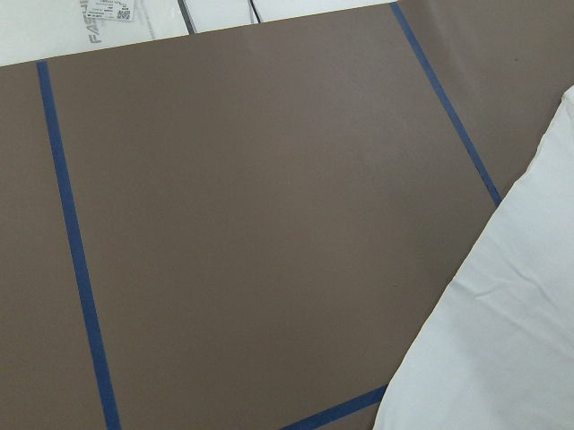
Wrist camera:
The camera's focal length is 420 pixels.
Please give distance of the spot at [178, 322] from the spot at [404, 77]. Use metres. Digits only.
0.354

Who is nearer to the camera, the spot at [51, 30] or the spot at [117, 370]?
spot at [117, 370]

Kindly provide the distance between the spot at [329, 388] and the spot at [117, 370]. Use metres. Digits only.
0.170

